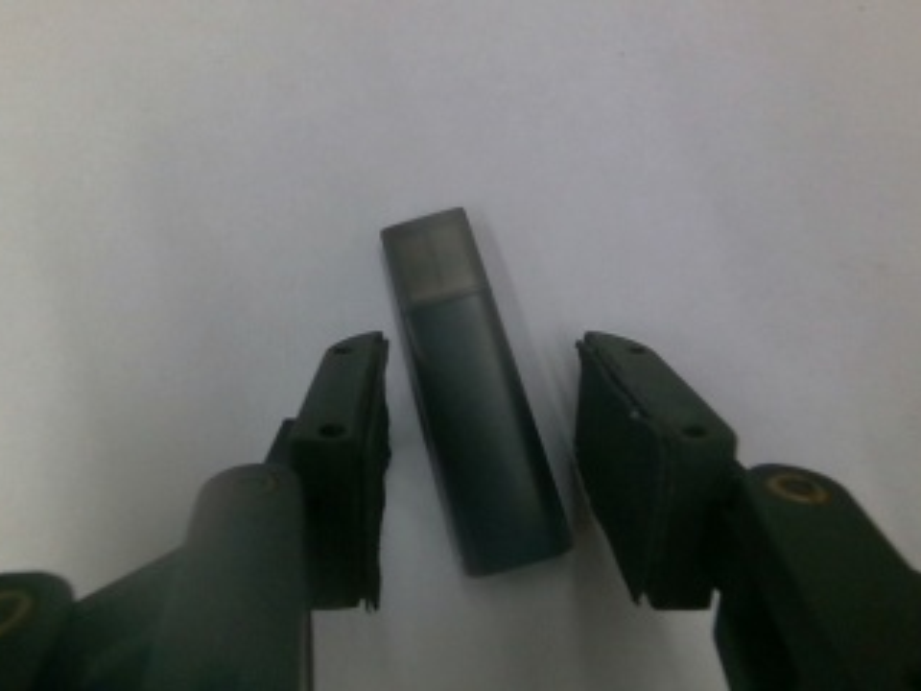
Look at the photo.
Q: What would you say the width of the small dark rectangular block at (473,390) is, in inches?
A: 0.7
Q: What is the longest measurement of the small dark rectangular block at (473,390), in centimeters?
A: 6.1
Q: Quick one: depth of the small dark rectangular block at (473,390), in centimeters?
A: 10.5
